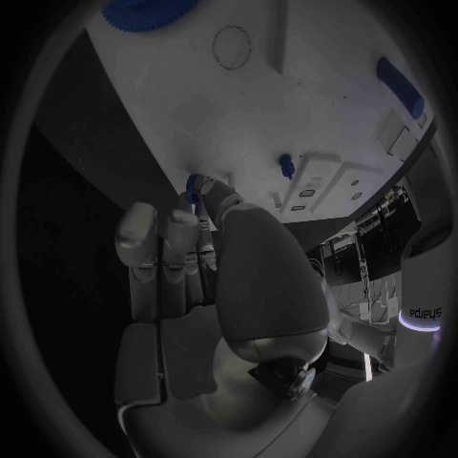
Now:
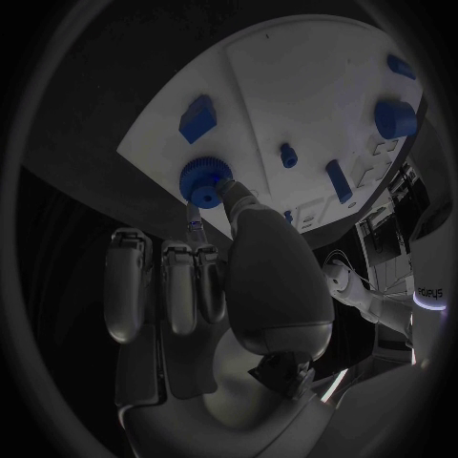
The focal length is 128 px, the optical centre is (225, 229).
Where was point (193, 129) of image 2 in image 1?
moved
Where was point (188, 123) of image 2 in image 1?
moved
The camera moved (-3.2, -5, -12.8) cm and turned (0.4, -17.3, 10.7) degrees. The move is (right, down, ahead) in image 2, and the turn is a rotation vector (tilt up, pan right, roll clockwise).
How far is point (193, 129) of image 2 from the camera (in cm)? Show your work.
Match in image 1: it moved, so can't triangulate
Estimated depth ≈ 7.0 cm
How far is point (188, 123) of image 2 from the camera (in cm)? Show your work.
Match in image 1: it moved, so can't triangulate
Estimated depth ≈ 6.6 cm
